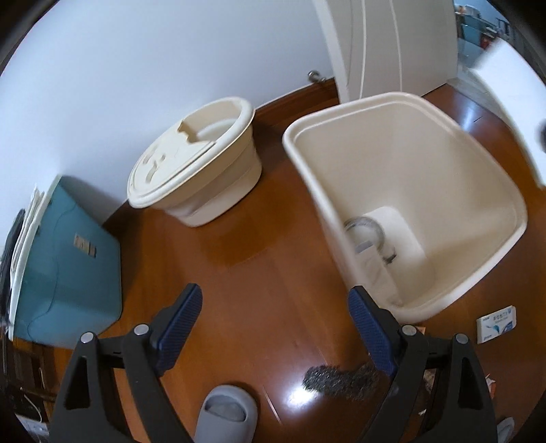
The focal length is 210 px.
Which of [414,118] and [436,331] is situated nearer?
[414,118]

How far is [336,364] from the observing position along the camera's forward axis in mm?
298

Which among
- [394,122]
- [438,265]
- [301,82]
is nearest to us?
[394,122]

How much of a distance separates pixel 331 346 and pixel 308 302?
9.5cm

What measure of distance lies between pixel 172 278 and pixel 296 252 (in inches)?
13.19

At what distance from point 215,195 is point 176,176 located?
124mm

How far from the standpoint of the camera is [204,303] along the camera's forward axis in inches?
17.34

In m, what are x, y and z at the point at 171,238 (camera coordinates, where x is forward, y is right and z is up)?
(0.581, -0.303, -0.022)

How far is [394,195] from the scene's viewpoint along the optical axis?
361 mm

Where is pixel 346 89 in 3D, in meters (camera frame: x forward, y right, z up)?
(0.409, 0.186, 0.351)

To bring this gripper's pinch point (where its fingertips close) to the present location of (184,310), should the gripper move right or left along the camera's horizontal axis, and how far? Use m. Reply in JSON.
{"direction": "left", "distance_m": 0.040}

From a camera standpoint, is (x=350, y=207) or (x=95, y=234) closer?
(x=350, y=207)

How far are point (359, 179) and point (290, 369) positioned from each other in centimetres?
35.3

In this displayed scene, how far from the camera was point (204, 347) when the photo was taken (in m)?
0.39

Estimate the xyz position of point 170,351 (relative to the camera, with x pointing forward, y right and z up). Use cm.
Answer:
(6.8, -4.2, -4.9)

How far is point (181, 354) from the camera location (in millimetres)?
390

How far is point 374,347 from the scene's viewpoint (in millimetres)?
73

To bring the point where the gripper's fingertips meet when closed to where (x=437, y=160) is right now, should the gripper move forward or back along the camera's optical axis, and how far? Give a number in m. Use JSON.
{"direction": "forward", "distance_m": 0.073}

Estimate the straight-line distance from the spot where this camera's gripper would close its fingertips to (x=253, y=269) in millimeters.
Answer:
320

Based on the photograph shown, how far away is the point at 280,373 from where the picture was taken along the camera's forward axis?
319 mm

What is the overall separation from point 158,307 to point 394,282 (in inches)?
21.96

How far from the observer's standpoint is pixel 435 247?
11.17 inches

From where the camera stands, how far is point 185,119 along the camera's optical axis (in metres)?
0.53

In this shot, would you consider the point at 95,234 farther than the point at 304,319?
Yes

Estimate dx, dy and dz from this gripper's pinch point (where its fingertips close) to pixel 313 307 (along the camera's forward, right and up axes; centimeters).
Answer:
(23.4, 7.8, -10.8)

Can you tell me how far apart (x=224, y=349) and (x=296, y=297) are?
187 mm

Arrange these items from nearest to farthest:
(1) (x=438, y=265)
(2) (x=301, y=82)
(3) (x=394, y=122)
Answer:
(3) (x=394, y=122) → (1) (x=438, y=265) → (2) (x=301, y=82)
